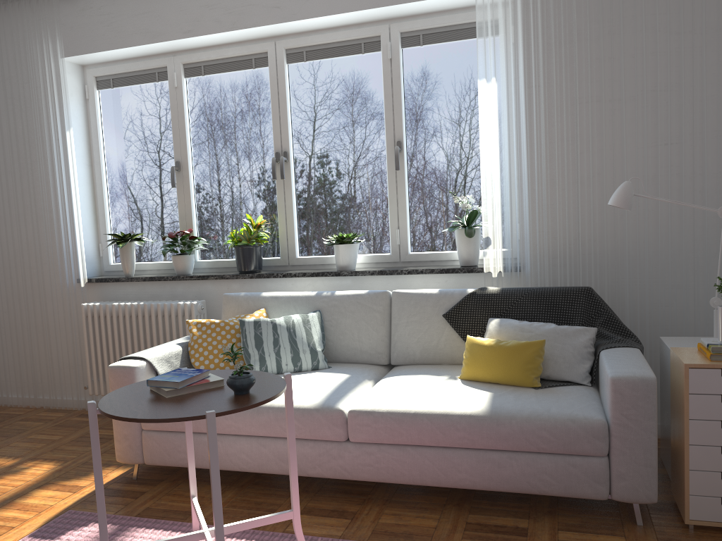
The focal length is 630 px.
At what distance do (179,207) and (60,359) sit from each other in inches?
54.4

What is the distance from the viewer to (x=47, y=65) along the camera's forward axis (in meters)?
4.19

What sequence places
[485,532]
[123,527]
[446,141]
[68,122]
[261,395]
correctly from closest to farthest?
[261,395] < [485,532] < [123,527] < [446,141] < [68,122]

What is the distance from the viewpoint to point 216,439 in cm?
183

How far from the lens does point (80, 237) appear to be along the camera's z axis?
4.29m

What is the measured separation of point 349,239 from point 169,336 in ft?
4.32

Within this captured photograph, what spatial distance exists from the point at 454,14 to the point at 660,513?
9.34ft

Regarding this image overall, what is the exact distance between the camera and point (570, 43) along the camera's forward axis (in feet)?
10.6

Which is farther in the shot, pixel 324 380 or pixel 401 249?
pixel 401 249

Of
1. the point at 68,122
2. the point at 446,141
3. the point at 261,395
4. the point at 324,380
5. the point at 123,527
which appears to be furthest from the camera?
the point at 68,122

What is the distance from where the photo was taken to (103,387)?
418 centimetres

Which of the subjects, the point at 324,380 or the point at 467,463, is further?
the point at 324,380

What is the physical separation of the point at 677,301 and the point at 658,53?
1253mm

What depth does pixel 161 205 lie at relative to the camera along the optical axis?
175 inches

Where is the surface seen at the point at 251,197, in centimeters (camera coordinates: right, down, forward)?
(-74, -57, 423)

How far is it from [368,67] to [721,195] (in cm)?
212

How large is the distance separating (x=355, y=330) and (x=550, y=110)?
1.56 metres

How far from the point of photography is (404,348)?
3323mm

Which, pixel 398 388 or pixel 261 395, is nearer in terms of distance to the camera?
pixel 261 395

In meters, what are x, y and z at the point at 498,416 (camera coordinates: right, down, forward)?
(0.55, 0.54, 2.49)

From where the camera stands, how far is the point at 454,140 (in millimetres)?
3792

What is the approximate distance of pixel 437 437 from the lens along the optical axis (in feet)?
8.38

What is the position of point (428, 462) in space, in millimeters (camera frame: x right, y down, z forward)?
(278, 747, 2577)
